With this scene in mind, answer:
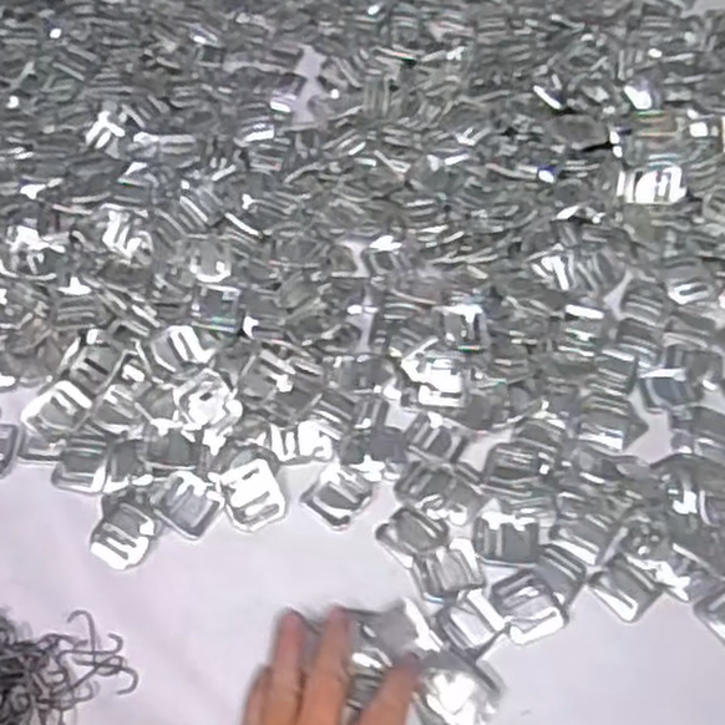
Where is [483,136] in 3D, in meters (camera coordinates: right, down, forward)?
(0.088, -0.164, 0.675)

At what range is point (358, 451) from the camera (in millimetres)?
519

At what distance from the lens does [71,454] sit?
0.502 meters

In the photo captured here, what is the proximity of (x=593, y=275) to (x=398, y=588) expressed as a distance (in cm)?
26.3

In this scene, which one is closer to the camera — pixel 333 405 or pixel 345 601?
pixel 345 601

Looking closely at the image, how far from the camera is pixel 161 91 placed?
68.6 cm

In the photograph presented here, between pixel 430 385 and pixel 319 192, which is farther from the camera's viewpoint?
pixel 319 192

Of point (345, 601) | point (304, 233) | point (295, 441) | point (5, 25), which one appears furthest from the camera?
point (5, 25)

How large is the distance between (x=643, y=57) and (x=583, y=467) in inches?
13.46

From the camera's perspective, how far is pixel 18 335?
0.540m

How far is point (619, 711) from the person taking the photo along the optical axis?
44.8 cm

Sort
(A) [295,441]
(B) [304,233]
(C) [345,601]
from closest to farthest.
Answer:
(C) [345,601]
(A) [295,441]
(B) [304,233]

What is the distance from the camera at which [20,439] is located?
0.504 meters

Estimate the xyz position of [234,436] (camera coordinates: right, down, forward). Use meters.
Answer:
(-0.073, 0.043, 0.515)

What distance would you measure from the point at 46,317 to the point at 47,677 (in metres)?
0.219

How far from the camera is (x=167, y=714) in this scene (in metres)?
0.423

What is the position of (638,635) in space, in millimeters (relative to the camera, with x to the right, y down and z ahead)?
(142, 141, 471)

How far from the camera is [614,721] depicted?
0.445 meters

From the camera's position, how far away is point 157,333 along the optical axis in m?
0.524

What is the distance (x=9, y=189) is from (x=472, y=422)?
34.5 centimetres

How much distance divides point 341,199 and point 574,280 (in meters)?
0.167

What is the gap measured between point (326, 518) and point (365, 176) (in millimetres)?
271
